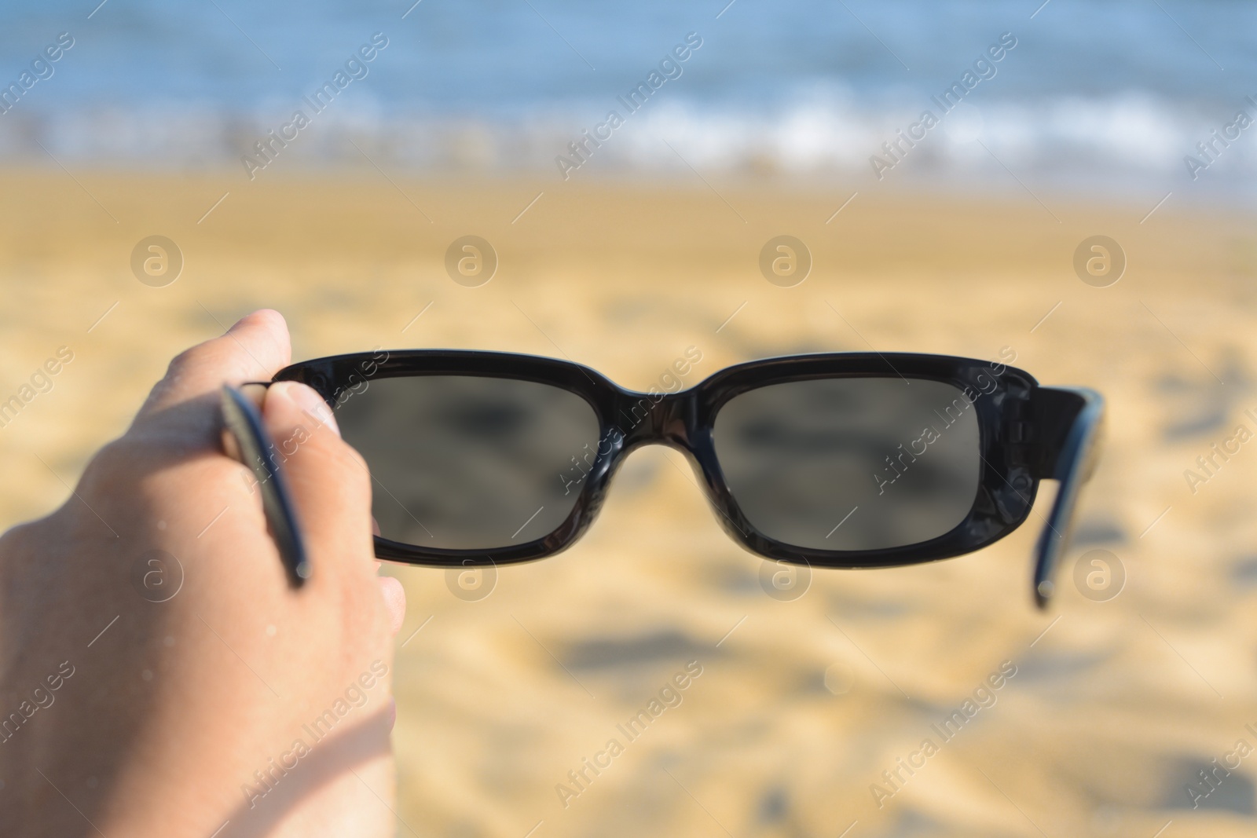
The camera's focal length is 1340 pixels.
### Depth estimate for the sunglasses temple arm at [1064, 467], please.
About 20.2 centimetres.

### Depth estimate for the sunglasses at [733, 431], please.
About 26.3 centimetres.

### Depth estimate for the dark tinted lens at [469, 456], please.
About 26.7 centimetres.

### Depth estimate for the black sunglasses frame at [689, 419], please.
About 25.7 centimetres.

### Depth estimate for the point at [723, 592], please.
About 34.5 centimetres.

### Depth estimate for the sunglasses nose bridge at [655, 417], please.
About 25.6 centimetres.

